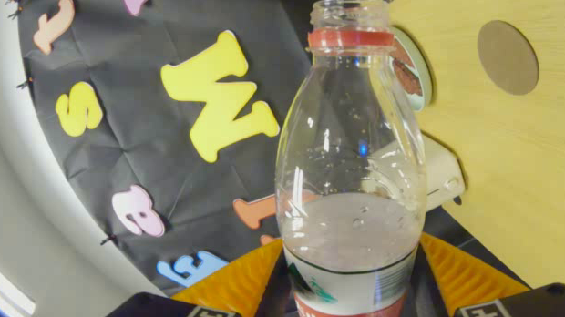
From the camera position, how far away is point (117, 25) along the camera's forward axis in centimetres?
78.7

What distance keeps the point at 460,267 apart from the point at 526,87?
28.4cm

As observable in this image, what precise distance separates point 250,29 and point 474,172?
713 mm

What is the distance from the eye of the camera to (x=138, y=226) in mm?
1007

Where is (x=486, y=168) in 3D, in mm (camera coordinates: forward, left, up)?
(438, -360, -35)

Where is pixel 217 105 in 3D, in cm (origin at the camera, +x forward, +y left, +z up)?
(83.7, 19.5, 17.1)

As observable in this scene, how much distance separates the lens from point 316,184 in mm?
101

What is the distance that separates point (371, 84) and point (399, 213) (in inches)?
2.16

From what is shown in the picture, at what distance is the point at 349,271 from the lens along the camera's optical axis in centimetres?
10.5

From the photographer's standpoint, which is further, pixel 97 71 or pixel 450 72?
pixel 97 71

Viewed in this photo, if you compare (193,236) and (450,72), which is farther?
(193,236)

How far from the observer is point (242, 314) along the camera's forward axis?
9.3cm

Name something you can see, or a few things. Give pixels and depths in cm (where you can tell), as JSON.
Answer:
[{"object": "round brown coaster", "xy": [508, 57], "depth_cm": 24.2}, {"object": "clear plastic bottle", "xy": [350, 162]}]

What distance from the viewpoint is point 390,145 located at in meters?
0.095

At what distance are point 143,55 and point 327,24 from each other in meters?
0.916

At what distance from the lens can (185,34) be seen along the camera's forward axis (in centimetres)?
78.0

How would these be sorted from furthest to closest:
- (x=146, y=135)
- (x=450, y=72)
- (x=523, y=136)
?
(x=146, y=135) → (x=450, y=72) → (x=523, y=136)

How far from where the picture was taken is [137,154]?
0.921 metres
